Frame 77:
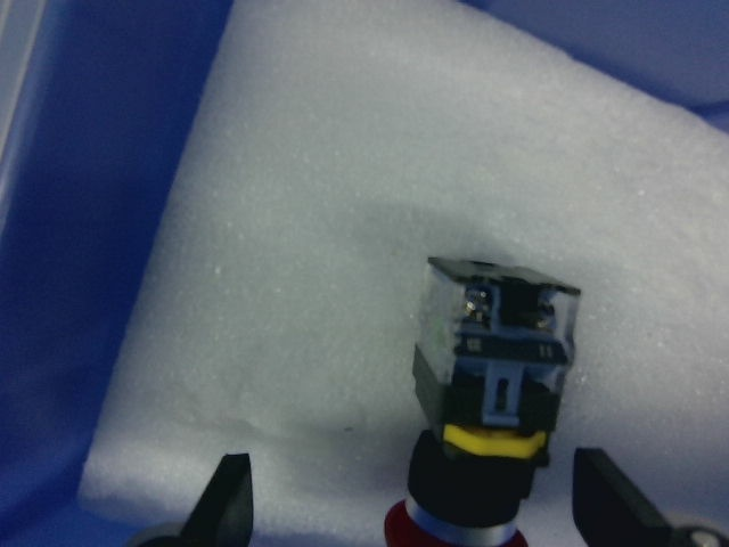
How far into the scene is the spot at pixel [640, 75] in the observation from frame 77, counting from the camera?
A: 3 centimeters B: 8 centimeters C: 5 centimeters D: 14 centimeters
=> D
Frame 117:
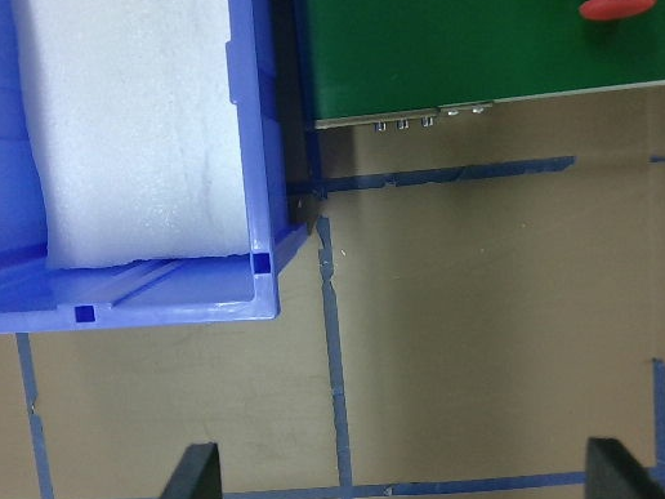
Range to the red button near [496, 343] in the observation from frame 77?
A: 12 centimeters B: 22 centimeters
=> A
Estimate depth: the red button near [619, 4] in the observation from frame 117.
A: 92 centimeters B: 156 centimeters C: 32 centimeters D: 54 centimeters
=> C
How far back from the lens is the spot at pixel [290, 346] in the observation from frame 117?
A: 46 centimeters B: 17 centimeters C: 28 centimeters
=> A
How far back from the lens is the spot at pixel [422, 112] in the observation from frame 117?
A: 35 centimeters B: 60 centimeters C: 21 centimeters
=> A
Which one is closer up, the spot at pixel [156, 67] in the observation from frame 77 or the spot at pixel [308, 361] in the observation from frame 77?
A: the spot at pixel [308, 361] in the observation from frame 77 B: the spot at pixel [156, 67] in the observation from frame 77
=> B
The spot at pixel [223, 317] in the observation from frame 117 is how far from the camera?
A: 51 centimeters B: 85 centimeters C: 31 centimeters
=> C
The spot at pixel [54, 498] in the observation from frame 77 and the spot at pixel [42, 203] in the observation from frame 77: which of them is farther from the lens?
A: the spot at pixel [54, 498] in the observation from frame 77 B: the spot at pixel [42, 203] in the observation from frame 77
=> A
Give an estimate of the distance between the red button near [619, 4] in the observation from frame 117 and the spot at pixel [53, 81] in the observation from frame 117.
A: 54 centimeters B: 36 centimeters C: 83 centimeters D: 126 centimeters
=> B
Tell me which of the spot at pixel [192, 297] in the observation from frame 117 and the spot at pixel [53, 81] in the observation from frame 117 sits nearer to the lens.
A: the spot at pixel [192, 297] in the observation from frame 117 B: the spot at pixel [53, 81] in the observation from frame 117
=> A
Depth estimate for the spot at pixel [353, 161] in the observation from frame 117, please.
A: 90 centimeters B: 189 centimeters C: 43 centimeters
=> C
